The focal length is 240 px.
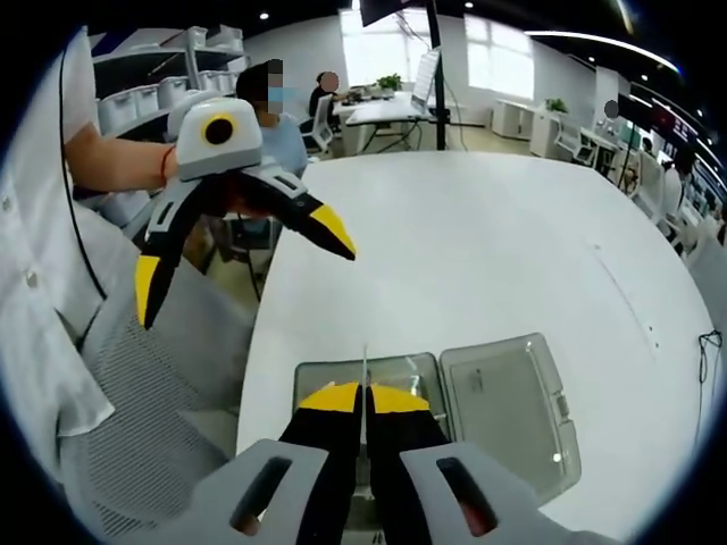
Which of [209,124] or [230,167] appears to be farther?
[230,167]

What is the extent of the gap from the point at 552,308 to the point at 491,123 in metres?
5.193

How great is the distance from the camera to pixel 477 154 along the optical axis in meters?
0.609

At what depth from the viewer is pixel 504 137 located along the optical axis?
3323 millimetres

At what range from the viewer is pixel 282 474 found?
0.048 metres

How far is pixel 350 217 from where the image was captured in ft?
1.350

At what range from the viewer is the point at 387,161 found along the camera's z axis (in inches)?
23.32

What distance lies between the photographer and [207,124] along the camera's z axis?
12.2cm

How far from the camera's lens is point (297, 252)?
1.184 feet

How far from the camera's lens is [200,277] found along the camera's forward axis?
0.747 feet

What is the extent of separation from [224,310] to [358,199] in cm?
32.1

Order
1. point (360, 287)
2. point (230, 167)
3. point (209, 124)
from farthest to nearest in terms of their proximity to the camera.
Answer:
point (360, 287) > point (230, 167) > point (209, 124)

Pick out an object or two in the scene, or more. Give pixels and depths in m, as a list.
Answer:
- box [324, 376]: 0.187 m

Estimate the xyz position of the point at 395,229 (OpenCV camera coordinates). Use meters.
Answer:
(0.050, -0.076, 0.373)

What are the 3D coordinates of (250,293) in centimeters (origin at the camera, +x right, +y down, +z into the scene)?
(-70.0, 9.4, 136.2)

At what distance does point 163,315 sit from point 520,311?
39.8 cm

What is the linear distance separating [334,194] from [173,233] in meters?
0.387

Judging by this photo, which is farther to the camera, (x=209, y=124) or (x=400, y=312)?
(x=400, y=312)
